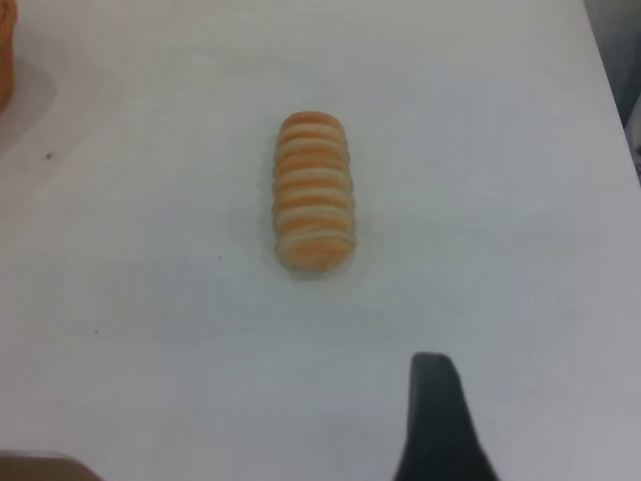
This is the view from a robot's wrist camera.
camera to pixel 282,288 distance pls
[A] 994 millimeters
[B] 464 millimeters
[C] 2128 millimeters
B
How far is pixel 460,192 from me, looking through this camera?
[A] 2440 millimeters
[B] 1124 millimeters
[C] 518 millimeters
C
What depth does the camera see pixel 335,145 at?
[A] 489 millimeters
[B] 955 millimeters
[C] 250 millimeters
A
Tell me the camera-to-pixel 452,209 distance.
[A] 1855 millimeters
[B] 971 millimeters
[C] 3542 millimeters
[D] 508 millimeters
D
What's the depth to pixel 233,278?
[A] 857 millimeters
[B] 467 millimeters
B
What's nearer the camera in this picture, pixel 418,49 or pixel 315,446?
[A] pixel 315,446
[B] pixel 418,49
A
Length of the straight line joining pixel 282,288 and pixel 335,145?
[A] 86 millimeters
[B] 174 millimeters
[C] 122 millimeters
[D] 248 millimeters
C
